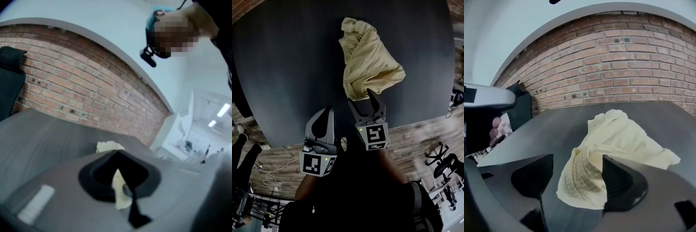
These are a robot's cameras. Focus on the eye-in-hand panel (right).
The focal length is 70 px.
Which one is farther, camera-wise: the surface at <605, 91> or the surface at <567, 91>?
the surface at <567, 91>
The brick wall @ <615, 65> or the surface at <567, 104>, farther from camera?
the surface at <567, 104>
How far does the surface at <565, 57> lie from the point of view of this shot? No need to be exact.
approx. 47 cm
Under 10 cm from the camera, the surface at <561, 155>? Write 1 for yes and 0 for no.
0
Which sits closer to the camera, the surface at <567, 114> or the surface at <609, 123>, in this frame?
the surface at <609, 123>
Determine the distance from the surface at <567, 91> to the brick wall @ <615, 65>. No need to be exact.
approx. 40 cm
